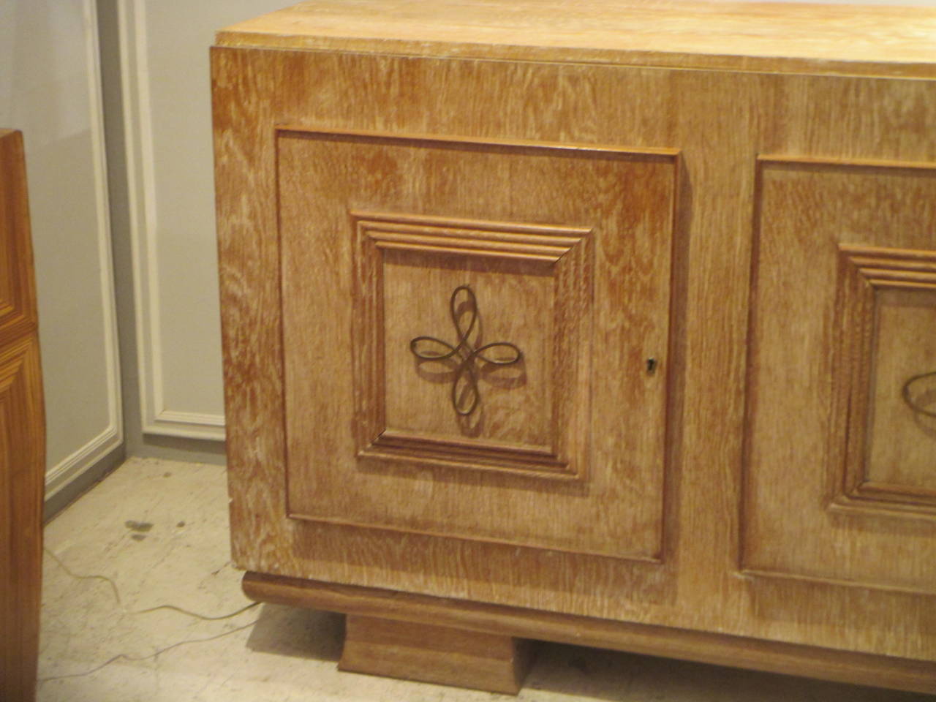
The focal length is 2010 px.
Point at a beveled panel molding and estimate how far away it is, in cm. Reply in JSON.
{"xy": [490, 246], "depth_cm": 279.3}
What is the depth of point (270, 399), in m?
2.952
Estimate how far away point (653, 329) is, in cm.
278.6
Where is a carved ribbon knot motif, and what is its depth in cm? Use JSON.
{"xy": [464, 352], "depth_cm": 285.0}
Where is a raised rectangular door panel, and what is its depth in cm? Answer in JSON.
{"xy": [513, 297], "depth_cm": 281.5}
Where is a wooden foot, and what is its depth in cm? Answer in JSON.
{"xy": [435, 654], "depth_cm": 306.1}
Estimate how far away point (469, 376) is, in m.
2.863
